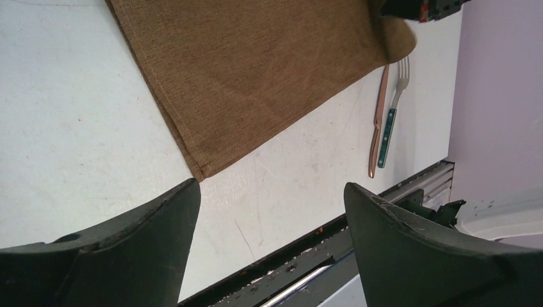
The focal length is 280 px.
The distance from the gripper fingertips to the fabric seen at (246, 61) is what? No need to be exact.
21 centimetres.
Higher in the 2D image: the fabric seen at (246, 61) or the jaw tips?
The fabric seen at (246, 61).
